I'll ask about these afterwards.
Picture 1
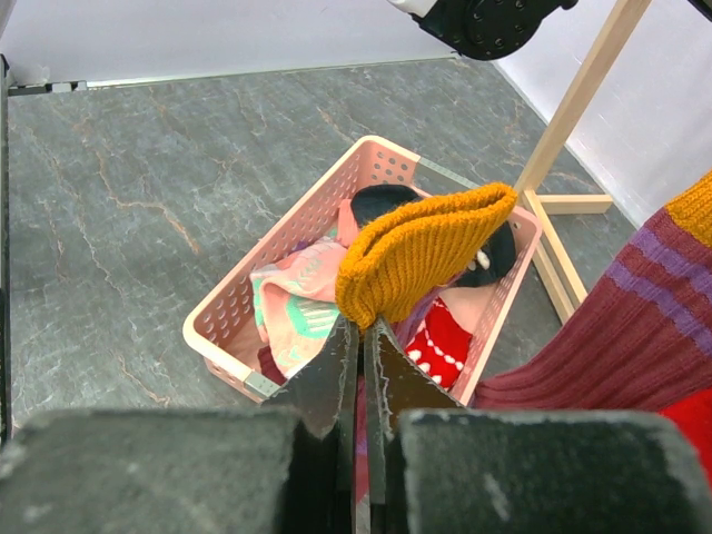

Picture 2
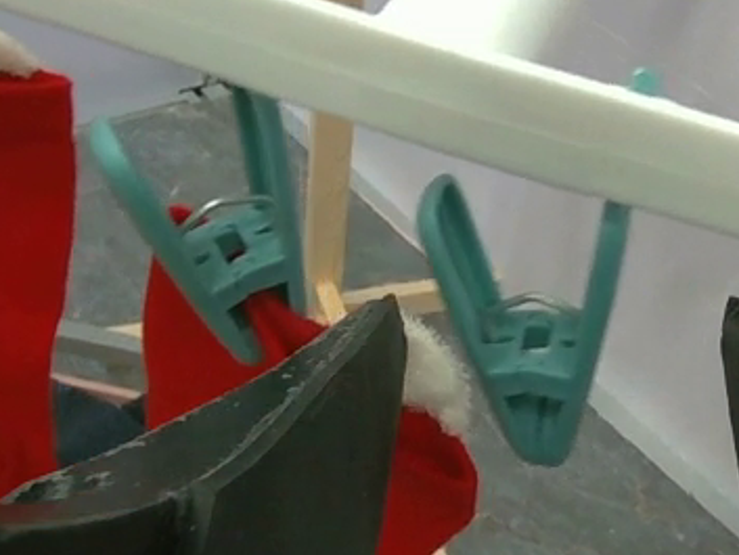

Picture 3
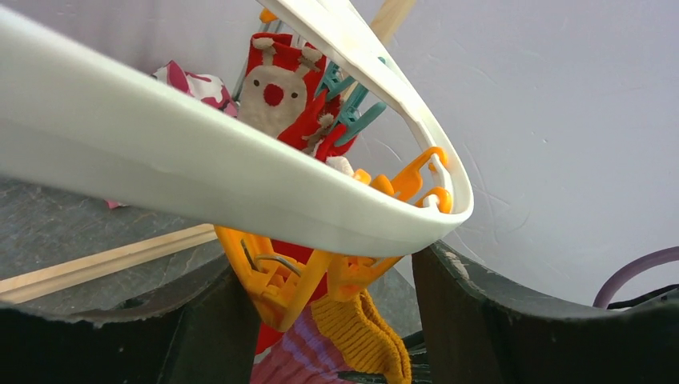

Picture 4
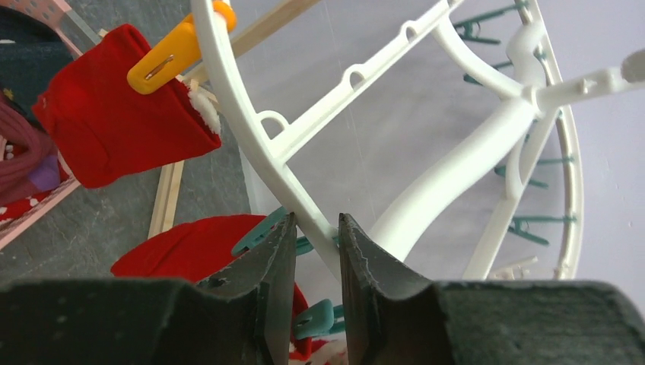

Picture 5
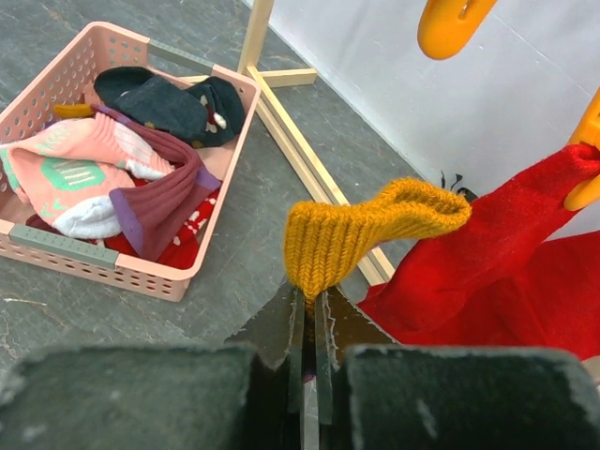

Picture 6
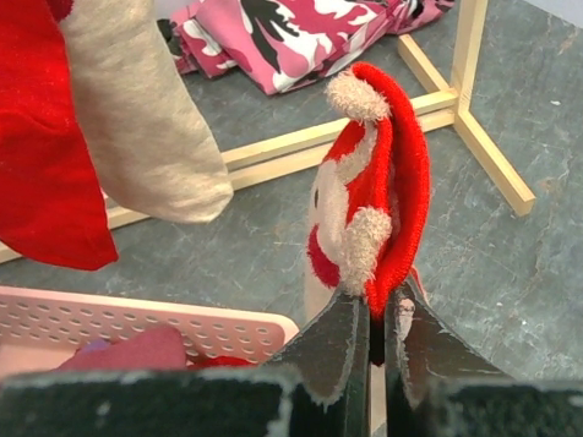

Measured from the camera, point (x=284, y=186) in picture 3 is 5.9cm away.
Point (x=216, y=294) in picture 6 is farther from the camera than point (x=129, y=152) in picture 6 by 14.1cm.
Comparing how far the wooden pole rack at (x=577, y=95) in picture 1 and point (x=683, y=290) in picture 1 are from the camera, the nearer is point (x=683, y=290) in picture 1.
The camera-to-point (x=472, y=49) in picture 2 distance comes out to 10.9cm.
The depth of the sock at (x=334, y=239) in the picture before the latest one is 10.6cm.
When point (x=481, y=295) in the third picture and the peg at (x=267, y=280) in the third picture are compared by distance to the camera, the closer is point (x=481, y=295) in the third picture.
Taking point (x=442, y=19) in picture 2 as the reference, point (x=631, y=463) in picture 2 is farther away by 47.0cm.
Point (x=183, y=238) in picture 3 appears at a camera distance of 48.3cm.
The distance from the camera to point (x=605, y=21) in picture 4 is 36.7cm.
